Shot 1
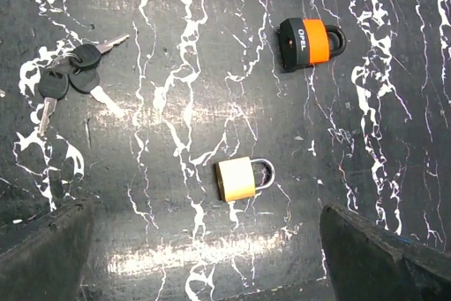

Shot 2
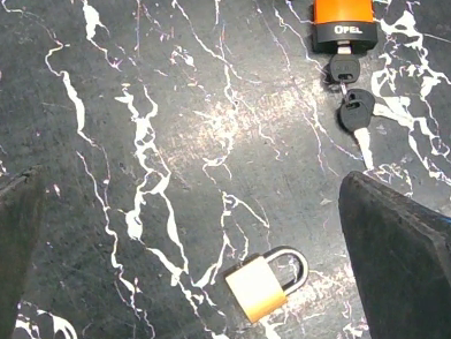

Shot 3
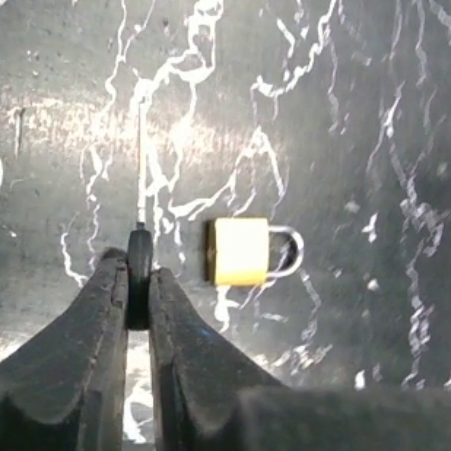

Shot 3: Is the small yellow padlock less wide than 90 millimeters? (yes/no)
yes
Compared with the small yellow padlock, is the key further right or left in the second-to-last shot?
right
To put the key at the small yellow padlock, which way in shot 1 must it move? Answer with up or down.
down
